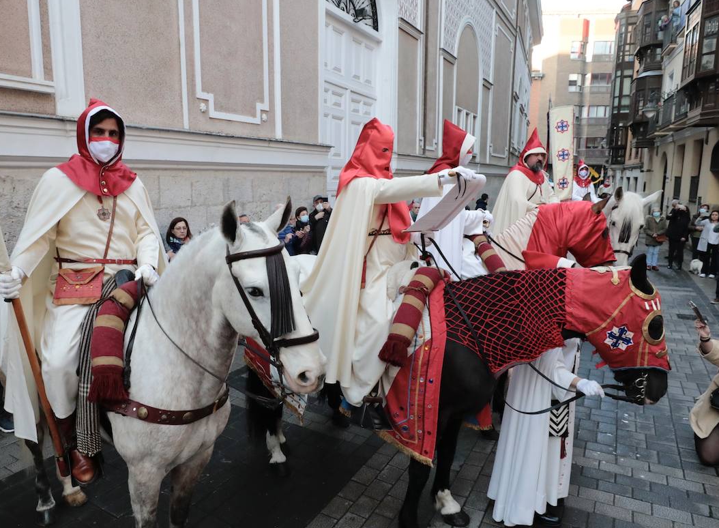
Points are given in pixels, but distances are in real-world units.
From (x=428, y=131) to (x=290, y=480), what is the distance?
1227cm

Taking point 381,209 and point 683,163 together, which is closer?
point 381,209

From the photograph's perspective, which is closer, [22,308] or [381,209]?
[22,308]

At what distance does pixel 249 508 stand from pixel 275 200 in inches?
214

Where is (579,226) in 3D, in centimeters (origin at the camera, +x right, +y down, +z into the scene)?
(146, -25, 330)

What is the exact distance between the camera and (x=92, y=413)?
2707 millimetres

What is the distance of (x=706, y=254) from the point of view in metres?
12.9

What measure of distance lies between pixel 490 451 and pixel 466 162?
102 inches

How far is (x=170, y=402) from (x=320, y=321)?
44.3 inches

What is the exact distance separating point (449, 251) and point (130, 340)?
2671mm

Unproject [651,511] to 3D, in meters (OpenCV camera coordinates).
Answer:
(2.13, 1.80, 3.57)

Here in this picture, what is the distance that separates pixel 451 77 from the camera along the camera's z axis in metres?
16.1

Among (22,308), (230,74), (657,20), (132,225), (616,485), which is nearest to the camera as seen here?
(22,308)

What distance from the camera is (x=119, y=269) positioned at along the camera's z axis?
3.12 m

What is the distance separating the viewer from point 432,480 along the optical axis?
13.4ft

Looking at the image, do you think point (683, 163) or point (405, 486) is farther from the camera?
point (683, 163)

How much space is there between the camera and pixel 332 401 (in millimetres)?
3985

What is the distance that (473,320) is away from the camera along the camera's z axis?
120 inches

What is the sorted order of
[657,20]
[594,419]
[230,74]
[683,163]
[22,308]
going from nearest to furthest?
[22,308], [594,419], [230,74], [683,163], [657,20]

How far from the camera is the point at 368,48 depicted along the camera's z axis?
1171 centimetres

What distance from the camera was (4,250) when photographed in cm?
249

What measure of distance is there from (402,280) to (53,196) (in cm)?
213

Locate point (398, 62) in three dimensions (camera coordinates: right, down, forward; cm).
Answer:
(98, -497, 1251)
